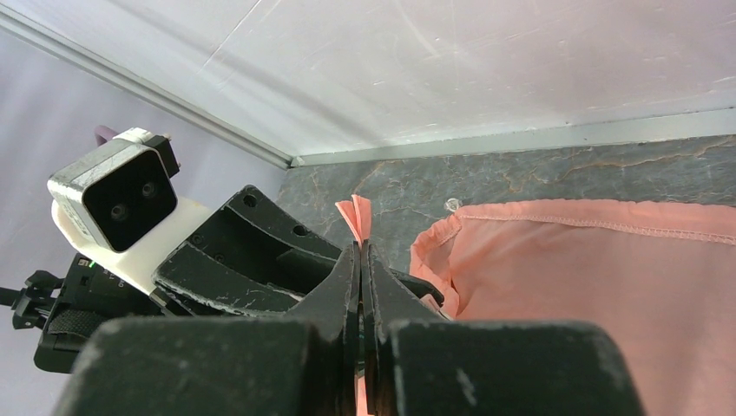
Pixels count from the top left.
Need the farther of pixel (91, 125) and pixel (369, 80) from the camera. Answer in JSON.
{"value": "pixel (91, 125)"}
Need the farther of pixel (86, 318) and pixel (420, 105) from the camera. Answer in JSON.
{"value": "pixel (420, 105)"}
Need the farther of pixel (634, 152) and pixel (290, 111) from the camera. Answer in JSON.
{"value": "pixel (290, 111)"}
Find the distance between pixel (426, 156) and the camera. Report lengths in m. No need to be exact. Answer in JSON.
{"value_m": 0.46}
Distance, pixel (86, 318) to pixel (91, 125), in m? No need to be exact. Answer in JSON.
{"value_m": 0.58}
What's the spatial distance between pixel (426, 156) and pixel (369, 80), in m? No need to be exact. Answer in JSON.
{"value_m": 0.12}
